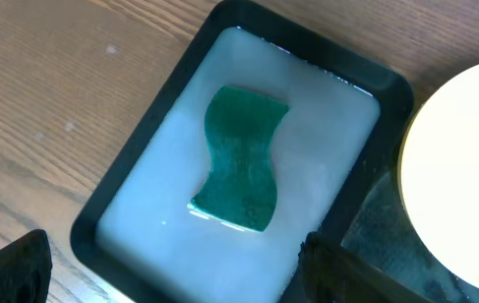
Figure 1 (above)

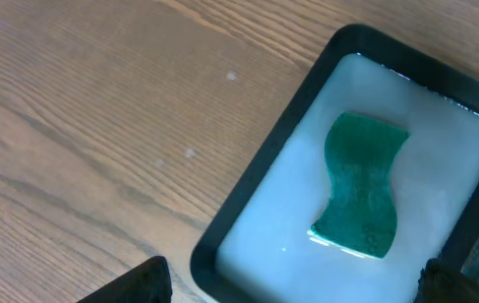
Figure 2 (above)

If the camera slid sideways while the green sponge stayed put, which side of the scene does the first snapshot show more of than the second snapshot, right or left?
Right.

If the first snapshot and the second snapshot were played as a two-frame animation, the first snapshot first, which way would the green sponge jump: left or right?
Right.

